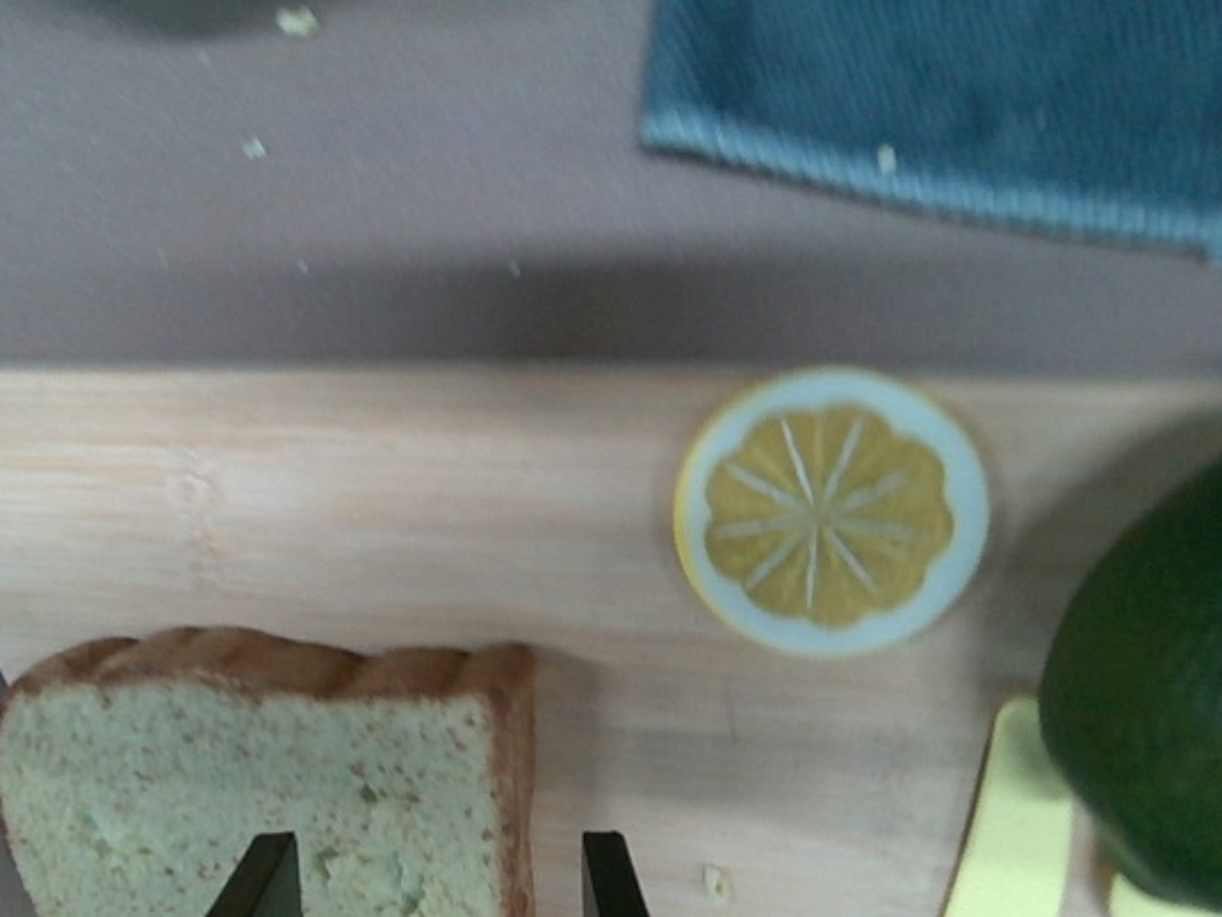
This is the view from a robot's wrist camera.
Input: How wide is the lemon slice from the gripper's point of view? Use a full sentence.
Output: In reality, the lemon slice is 5.9 centimeters wide.
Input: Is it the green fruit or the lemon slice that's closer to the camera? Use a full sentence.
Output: In the depth comparison of the green fruit and the lemon slice, the closer one is the green fruit.
